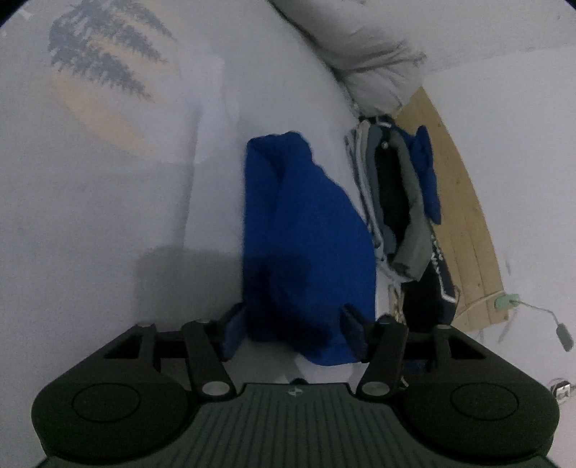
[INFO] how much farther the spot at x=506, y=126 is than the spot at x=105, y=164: 821 millimeters
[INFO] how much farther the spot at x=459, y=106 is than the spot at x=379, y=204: 537 millimeters
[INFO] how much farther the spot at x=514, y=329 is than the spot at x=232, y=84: 579 millimeters
